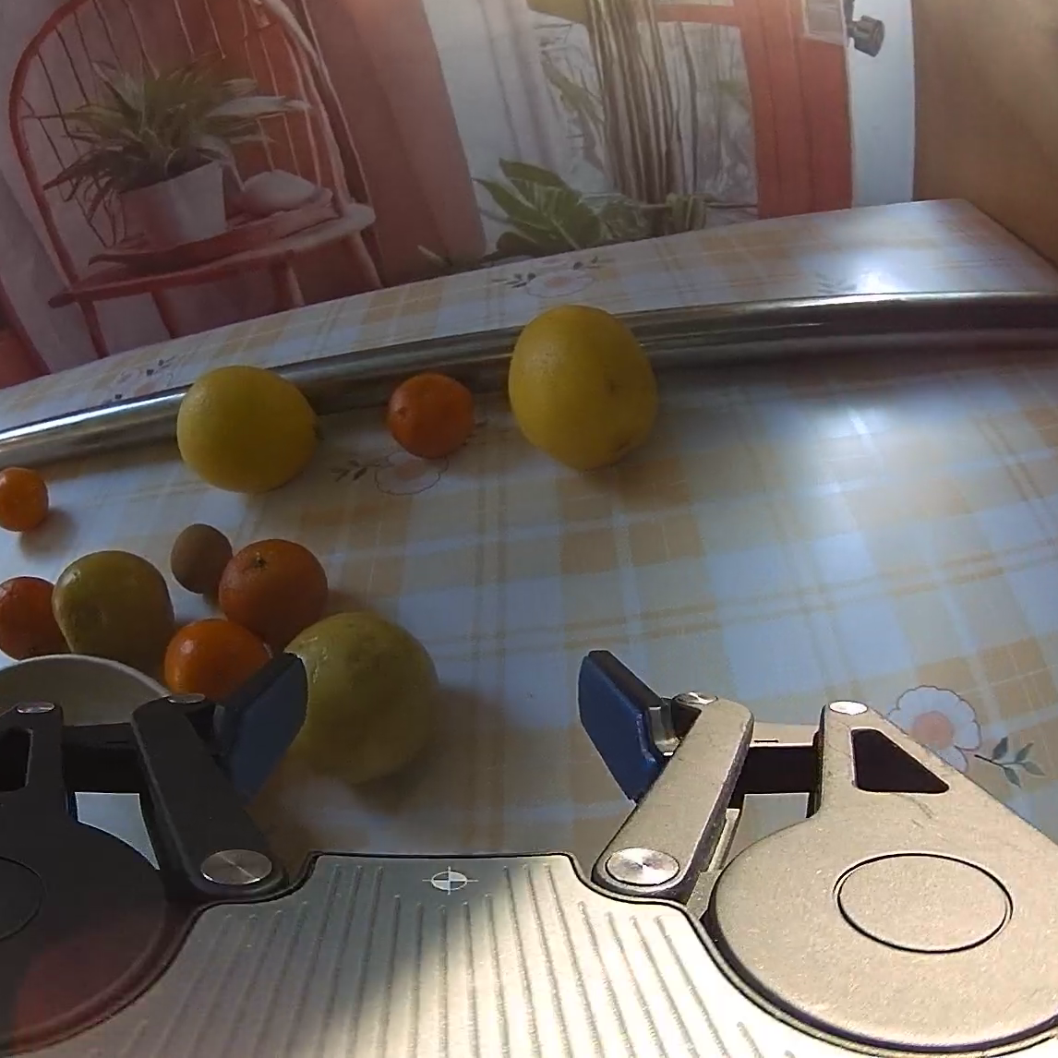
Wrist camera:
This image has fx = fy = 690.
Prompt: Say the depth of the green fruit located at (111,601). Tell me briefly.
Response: 21.9 centimetres from the camera.

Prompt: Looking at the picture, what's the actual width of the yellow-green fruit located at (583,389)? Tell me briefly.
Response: Approximately 5.2 centimetres.

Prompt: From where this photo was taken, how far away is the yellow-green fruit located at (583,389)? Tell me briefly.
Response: 22.7 centimetres, roughly.

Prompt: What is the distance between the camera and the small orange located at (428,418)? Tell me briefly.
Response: It's roughly 27.3 centimetres from the lens.

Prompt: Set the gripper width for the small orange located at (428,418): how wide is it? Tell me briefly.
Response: It measures about 3.5 centimetres.

